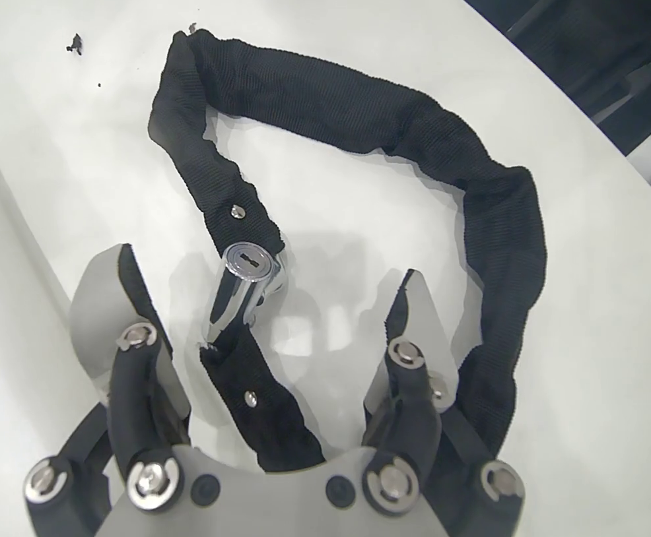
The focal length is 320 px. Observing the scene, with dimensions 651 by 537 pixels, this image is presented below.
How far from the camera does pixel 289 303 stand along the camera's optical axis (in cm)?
14.5

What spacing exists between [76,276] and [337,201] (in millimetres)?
139

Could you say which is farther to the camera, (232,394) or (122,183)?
(122,183)

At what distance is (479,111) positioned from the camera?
16.3cm

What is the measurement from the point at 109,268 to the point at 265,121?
104 mm

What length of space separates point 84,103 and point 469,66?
0.213m

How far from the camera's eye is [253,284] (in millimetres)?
107

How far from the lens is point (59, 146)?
15.6 cm

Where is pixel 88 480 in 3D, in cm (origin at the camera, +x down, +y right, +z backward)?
(4.8, -5.2, -6.1)

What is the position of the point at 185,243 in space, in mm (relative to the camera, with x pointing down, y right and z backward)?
(-12, -69, -148)

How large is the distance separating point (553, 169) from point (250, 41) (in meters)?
0.168

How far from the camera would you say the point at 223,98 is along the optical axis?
146 mm

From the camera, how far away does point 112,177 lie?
0.154 m

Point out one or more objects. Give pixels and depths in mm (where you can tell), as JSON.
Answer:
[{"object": "black chain sleeve", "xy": [506, 230]}, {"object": "chrome lock cylinder", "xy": [238, 297], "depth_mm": 108}]

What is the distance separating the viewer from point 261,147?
0.157 meters

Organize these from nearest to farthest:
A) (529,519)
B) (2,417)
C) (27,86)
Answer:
(2,417), (529,519), (27,86)

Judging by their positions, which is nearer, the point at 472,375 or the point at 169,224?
the point at 472,375

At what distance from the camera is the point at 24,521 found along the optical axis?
95mm
